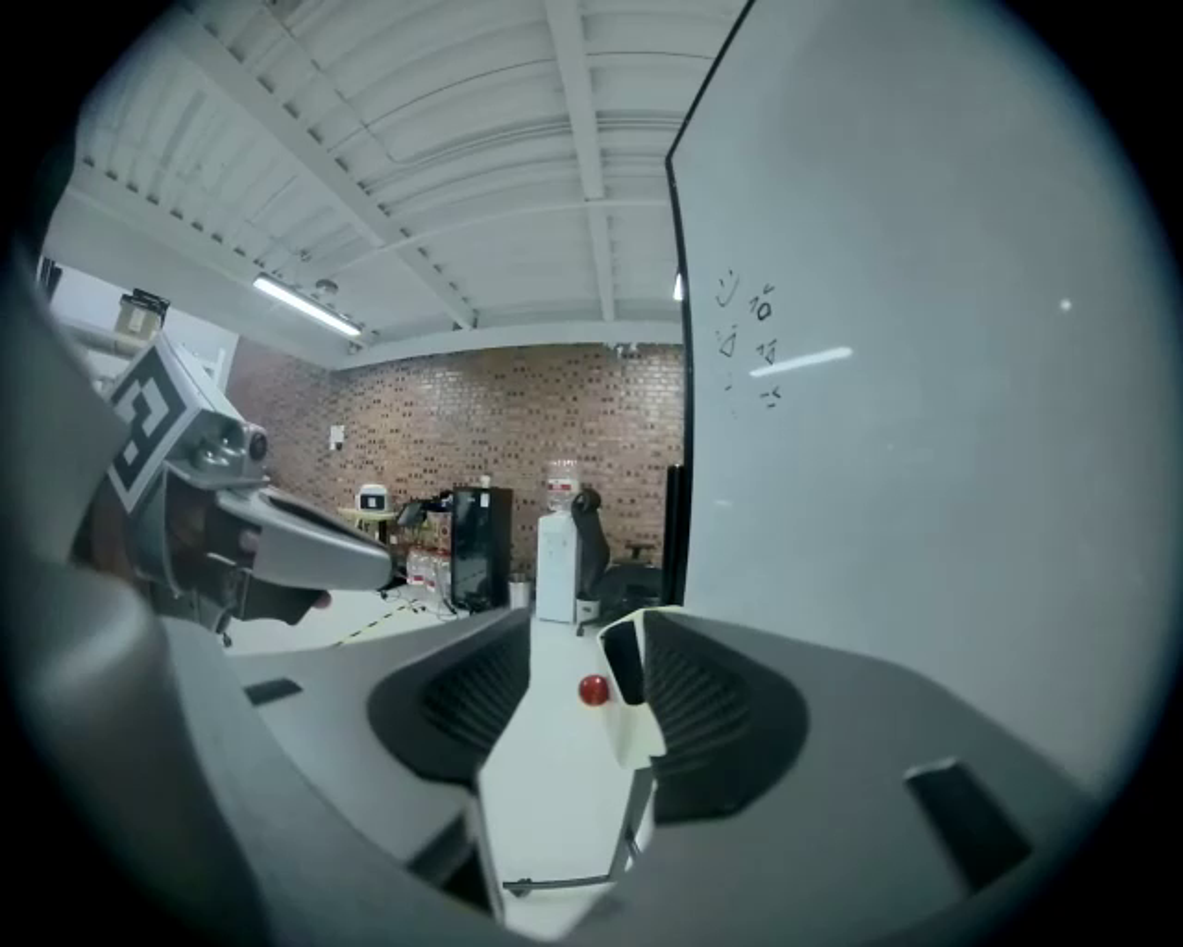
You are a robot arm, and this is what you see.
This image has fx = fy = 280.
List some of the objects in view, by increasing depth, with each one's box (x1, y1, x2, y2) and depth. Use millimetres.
- red ball: [579, 675, 610, 707]; 217 mm
- black office chair: [571, 488, 662, 621]; 1735 mm
- black refrigerator: [451, 488, 514, 612]; 2130 mm
- white trash can: [508, 581, 532, 609]; 2163 mm

